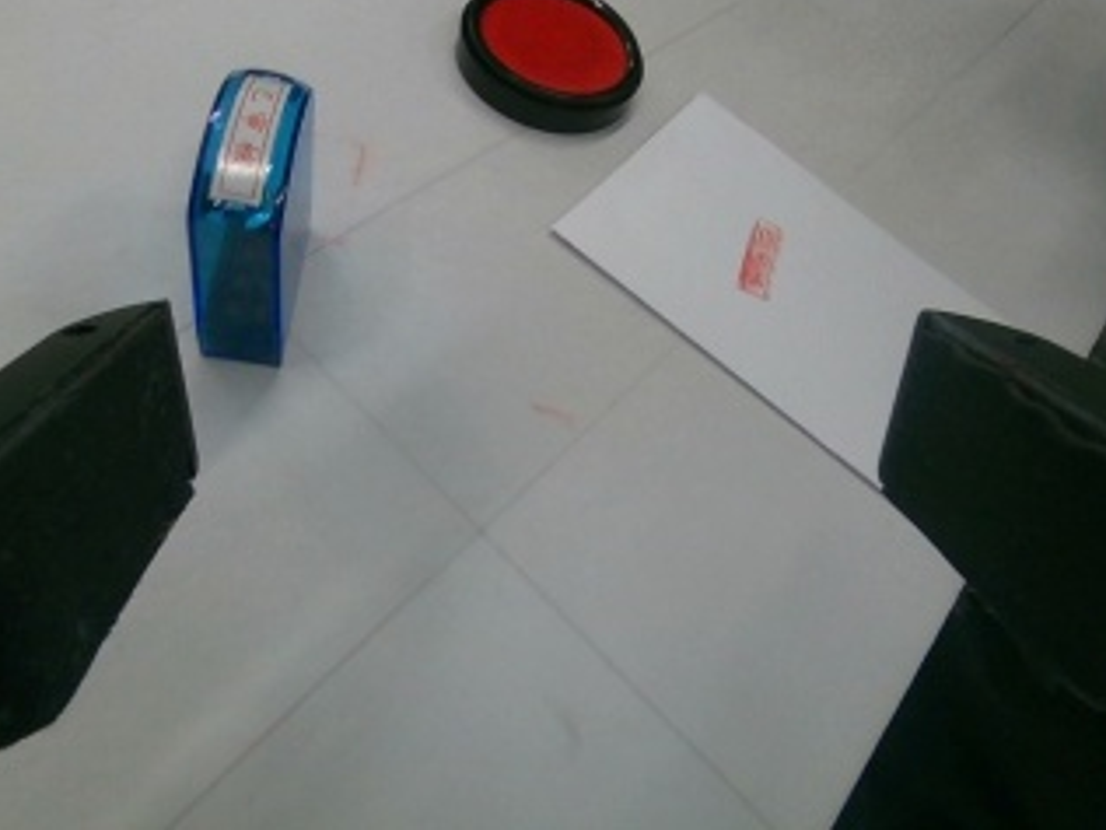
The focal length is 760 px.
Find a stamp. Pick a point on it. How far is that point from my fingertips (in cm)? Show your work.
Where the fingertips would meet: pixel (519, 377), depth ~ 10.8 cm
Stamp: pixel (246, 218), depth ~ 16.2 cm
Ahead = object depth - fingertip depth = 16.2 - 10.8 = 5.4 cm
Right of the fingertips ~ -5.6 cm
Down from the fingertips ~ -3.6 cm
Straight-line distance = sqrt(ahead**2 + right**2 + down**2) = sqrt(5.4**2 + (-5.6)**2 + (-3.6)**2) = 8.6 cm
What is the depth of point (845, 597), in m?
0.207
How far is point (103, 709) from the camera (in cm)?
15.2
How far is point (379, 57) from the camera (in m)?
0.264
